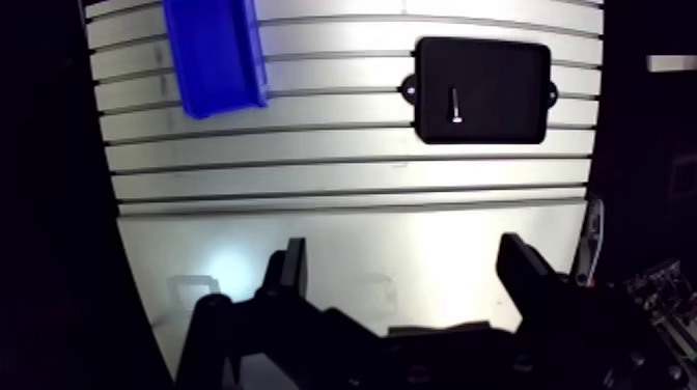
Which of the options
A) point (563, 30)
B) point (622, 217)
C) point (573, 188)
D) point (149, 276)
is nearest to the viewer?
point (563, 30)

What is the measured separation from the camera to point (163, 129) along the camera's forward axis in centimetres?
54.7

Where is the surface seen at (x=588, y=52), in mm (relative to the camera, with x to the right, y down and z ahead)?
(395, -228, 494)

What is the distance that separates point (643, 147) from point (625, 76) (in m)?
0.39

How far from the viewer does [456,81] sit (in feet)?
1.69

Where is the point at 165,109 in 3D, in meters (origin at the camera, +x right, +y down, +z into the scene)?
(-0.245, -0.131, 0.535)

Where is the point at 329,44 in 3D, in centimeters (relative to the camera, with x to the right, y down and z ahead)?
(-0.6, -20.7, 50.3)

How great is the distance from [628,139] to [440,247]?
5.128 feet

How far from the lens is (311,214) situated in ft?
1.94

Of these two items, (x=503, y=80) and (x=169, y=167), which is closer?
(x=503, y=80)

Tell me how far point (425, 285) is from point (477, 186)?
0.19m

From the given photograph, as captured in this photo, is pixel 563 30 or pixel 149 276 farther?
pixel 149 276

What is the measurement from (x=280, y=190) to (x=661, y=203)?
84.23 inches

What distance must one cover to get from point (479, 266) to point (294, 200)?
324mm

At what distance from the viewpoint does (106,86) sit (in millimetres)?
518

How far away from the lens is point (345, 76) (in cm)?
52.2

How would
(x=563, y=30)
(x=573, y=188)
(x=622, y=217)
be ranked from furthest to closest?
(x=622, y=217)
(x=573, y=188)
(x=563, y=30)

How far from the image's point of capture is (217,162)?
0.57m

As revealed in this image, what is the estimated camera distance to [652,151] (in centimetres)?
152.4

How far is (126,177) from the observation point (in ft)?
1.89

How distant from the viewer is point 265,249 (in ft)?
2.03

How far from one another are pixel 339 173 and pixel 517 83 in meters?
0.29

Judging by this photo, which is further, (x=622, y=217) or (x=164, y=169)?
(x=622, y=217)
